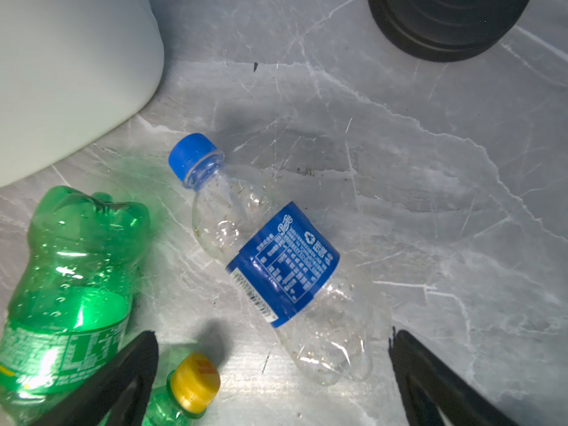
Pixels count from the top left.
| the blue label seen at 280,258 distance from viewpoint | 12.3 cm |
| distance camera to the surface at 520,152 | 18.2 cm |
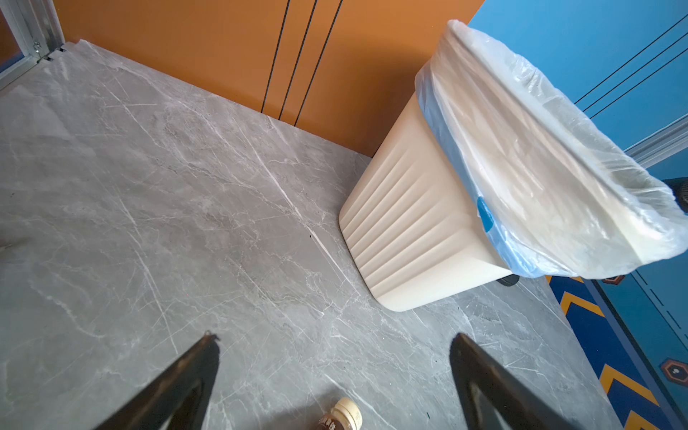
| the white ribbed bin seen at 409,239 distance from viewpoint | 29.4 cm |
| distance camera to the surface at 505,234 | 19.9 cm |
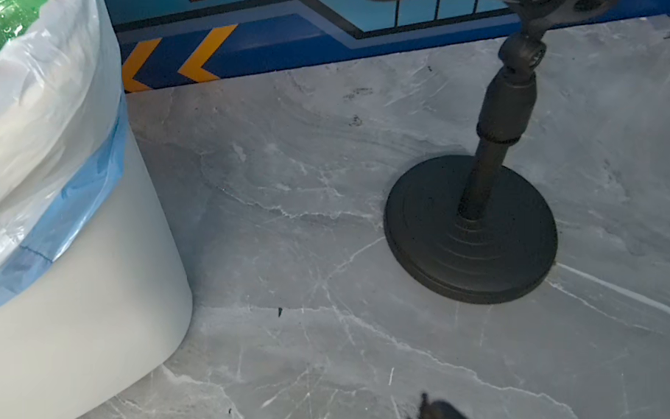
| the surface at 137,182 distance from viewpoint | 24.8 cm |
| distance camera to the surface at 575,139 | 48.5 cm |
